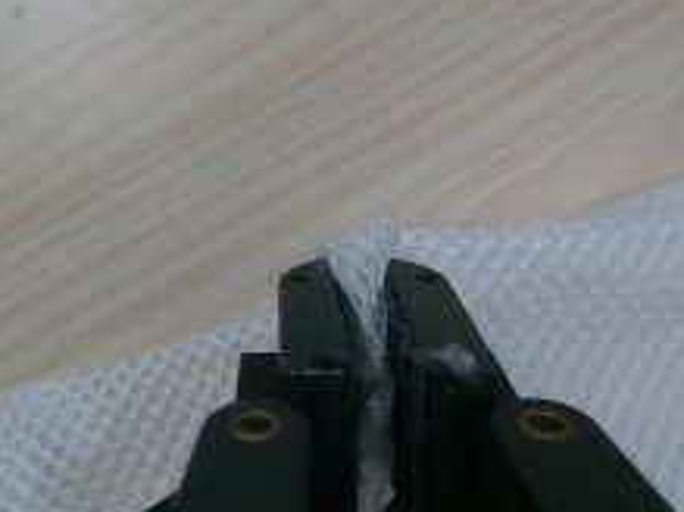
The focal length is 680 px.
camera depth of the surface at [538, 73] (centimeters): 18.6
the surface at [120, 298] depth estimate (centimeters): 15.7
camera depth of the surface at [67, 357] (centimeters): 15.0
